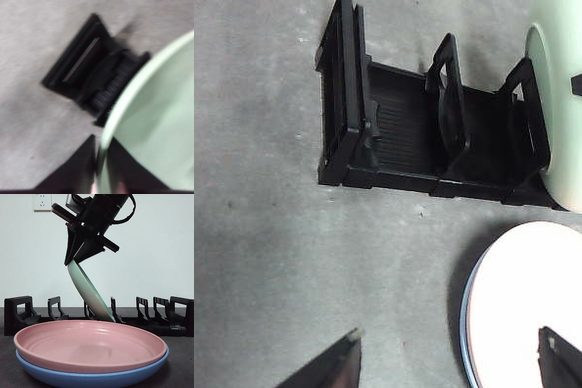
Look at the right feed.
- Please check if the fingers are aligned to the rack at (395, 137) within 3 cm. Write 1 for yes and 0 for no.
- 0
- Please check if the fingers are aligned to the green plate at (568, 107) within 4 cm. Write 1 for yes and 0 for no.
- 0
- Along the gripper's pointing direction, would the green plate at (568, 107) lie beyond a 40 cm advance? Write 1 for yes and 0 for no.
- 0
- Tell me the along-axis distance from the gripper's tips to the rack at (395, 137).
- 0.290 m or so.
